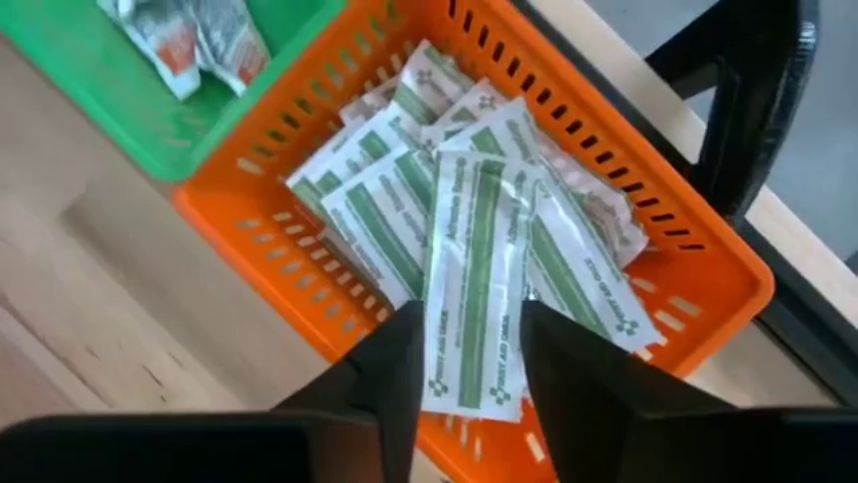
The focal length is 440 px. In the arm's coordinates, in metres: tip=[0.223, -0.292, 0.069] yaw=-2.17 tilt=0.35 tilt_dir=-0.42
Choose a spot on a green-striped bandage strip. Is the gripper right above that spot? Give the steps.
Green-striped bandage strip: at (468, 290)
Where the gripper would land: (476, 297)
Gap right in the image ≈ -0.003 m
Gap up in the image ≈ 0.003 m
Image right, in the arm's axes = (cos(yaw), sin(yaw)) = (cos(-2.17), sin(-2.17)) = (-0.564, -0.826)
Image up, in the arm's axes = (-sin(yaw), cos(yaw)) = (0.826, -0.564)
Move = gap right × image right + gap up × image up = -0.003 × (-0.564, -0.826) + 0.003 × (0.826, -0.564) = (0.004, 0.001) m
Target = tip + move = (0.223, -0.292) + (0.004, 0.001) = (0.227, -0.291) m
Distance to move = √(0.004² + 0.001²) = 0.004 m
Lined up (within 0.02 m)? 0.004 < 0.02, so yes
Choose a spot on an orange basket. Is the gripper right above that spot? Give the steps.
Orange basket: at (697, 290)
Where the gripper would land: (476, 297)
Gap right in the image ≈ 0.072 m
Gap up in the image ≈ 0.002 m
Image right, in the arm's axes = (cos(yaw), sin(yaw)) = (cos(-2.17), sin(-2.17)) = (-0.564, -0.826)
Image up, in the arm's axes = (-sin(yaw), cos(yaw)) = (0.826, -0.564)
Move = gap right × image right + gap up × image up = 0.072 × (-0.564, -0.826) + 0.002 × (0.826, -0.564) = (-0.039, -0.061) m
Target = tip + move = (0.223, -0.292) + (-0.039, -0.061) = (0.184, -0.353) m
Distance to move = √((-0.039)² + (-0.061)²) = 0.072 m
Lined up (within 0.02 m)? 0.072 ≥ 0.02, so no
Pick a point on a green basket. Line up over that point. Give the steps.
Green basket: at (148, 114)
Where the gripper would land: (476, 297)
Gap right in the image ≈ -0.111 m
Gap up in the image ≈ 0.060 m
Image right, in the arm's axes = (cos(yaw), sin(yaw)) = (cos(-2.17), sin(-2.17)) = (-0.564, -0.826)
Image up, in the arm's axes = (-sin(yaw), cos(yaw)) = (0.826, -0.564)
Move = gap right × image right + gap up × image up = -0.111 × (-0.564, -0.826) + 0.060 × (0.826, -0.564) = (0.112, 0.058) m
Target = tip + move = (0.223, -0.292) + (0.112, 0.058) = (0.335, -0.234) m
Distance to move = √(0.112² + 0.058²) = 0.126 m
Lined up before moving (within 0.02 m)? 0.126 ≥ 0.02, so no
